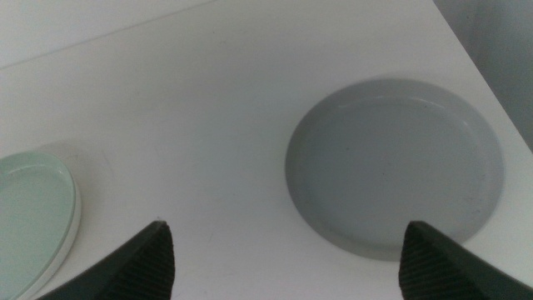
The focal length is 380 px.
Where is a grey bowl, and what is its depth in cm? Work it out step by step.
Pixel: (396, 162)
Edges: (291, 197), (495, 137)
Apparent size = √((495 - 291)² + (197 - 137)²) = 213 px
Physical size ≈ 18.7 cm
Distance = focal length · physical size / apparent size = 380 · 18.7 / 213 = 33.4 cm
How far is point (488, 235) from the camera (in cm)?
30.5
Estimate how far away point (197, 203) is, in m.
0.382
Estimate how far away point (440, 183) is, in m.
0.335
